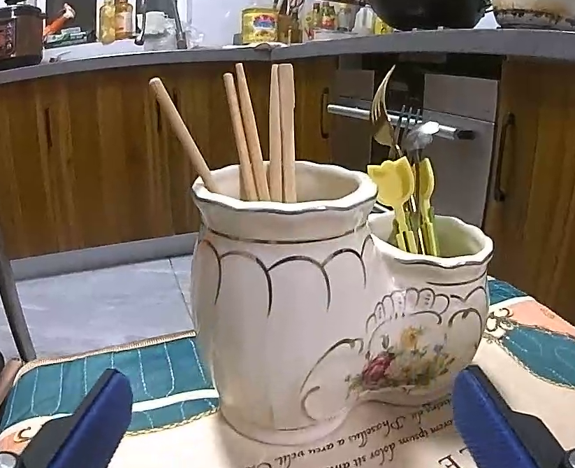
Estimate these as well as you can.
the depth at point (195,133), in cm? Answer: 151.4 centimetres
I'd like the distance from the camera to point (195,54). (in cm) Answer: 139.9 centimetres
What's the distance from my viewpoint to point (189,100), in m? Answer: 1.466 metres
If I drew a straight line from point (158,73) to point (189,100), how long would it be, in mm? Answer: 152 millimetres
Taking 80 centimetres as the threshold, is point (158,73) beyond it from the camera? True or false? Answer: true
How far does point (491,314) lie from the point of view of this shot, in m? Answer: 0.328 metres
